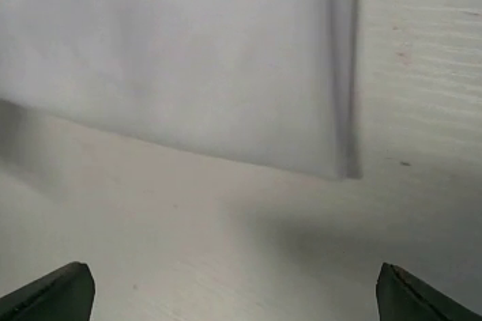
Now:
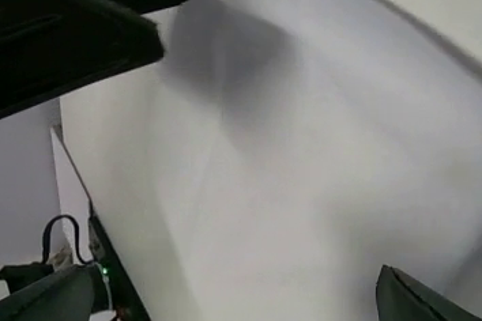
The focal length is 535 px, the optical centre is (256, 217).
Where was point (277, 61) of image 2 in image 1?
out of view
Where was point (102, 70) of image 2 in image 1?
moved
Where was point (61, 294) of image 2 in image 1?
on the gripper
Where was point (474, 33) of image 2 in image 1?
out of view
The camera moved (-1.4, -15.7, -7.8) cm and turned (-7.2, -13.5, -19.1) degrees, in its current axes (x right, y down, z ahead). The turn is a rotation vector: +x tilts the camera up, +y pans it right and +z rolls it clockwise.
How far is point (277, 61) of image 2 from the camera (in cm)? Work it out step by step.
In image 1: out of view, so can't triangulate
Estimated depth ≈ 26.7 cm
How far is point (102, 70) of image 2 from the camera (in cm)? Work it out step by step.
In image 1: it moved, so can't triangulate
Estimated depth ≈ 19.3 cm
